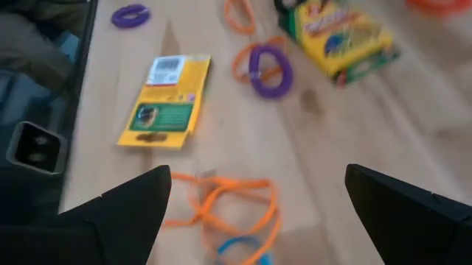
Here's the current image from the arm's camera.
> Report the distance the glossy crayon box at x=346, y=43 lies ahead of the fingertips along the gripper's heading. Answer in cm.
15 cm
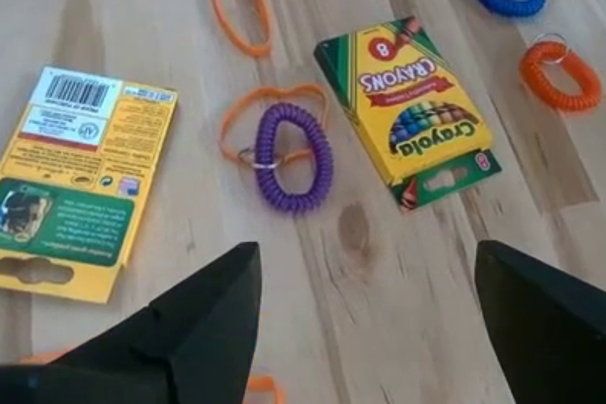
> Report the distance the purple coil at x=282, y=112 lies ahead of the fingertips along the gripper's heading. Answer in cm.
16 cm
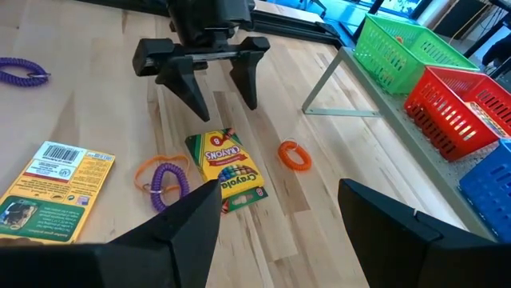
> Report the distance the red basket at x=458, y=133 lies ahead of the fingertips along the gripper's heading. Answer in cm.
16 cm
